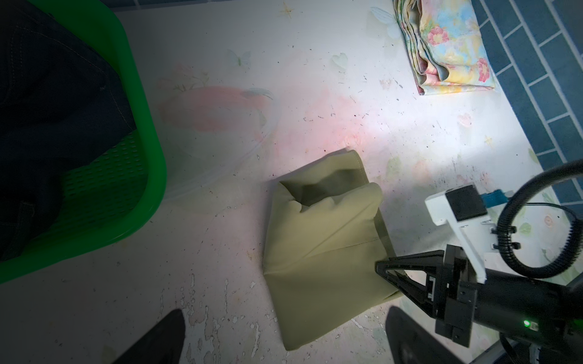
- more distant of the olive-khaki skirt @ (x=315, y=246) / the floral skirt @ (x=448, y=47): The floral skirt
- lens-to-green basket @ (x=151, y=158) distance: 208 mm
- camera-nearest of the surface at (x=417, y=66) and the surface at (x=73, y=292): The surface at (x=73, y=292)
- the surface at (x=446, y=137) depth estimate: 433 mm
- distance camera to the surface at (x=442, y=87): 442 mm
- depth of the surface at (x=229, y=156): 320 mm
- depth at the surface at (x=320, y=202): 281 mm
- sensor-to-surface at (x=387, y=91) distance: 416 mm
